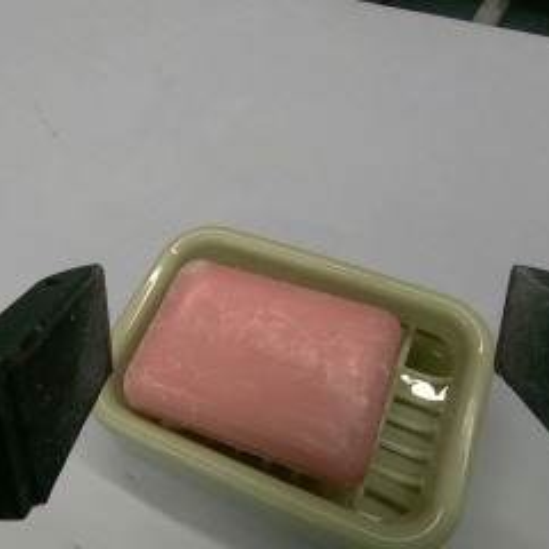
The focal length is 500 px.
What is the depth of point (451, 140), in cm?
25.2
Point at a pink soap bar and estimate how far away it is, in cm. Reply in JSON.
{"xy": [261, 369], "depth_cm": 14.8}
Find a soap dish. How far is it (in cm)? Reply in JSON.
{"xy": [399, 511], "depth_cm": 14.3}
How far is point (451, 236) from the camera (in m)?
0.221
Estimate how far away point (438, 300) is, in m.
0.168
